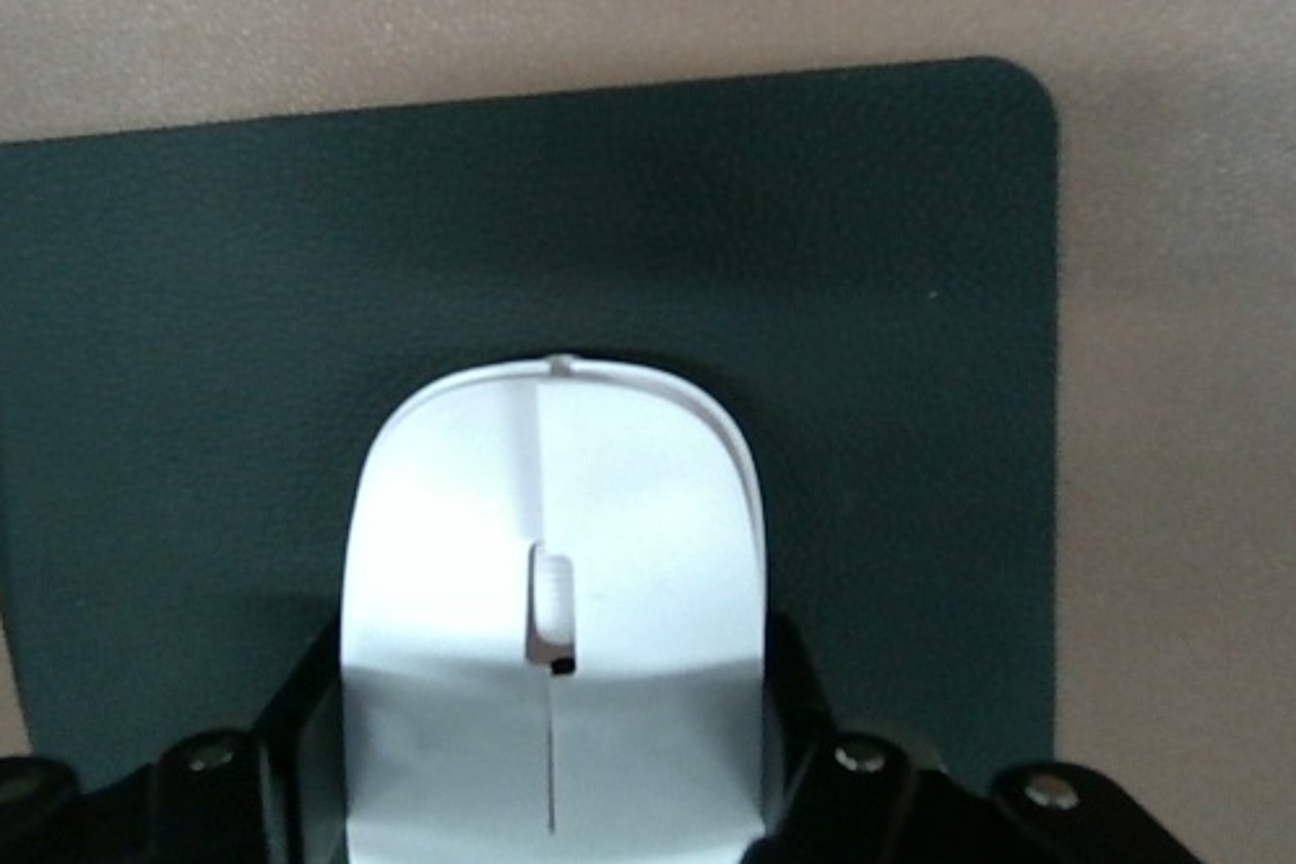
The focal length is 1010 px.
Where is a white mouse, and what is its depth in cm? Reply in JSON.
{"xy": [555, 602], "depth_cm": 13.1}
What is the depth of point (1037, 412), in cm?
15.0
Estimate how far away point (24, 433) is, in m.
0.149
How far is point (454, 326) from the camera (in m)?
0.146
